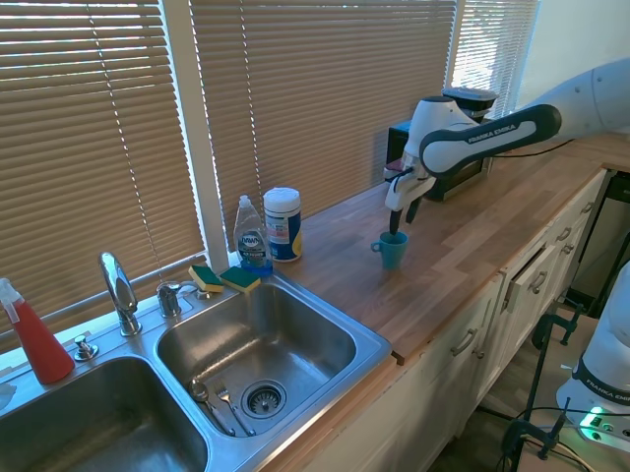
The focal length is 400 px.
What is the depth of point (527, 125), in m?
0.69
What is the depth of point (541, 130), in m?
0.68
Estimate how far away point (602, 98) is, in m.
0.63
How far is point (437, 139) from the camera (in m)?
0.78
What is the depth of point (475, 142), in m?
0.74
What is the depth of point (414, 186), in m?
0.97
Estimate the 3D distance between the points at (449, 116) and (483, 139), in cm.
14.6
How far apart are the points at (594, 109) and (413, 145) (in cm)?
34.9
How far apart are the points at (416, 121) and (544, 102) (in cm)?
26.6
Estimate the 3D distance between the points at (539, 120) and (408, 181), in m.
0.31
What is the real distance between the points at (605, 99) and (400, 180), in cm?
40.0
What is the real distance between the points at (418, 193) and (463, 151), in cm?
25.4
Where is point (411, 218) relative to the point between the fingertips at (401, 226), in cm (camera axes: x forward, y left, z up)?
1.4, -3.3, 2.2
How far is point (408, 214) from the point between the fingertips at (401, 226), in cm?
4.4
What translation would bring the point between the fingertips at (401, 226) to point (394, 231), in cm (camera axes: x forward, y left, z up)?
-4.1, 2.7, -1.4
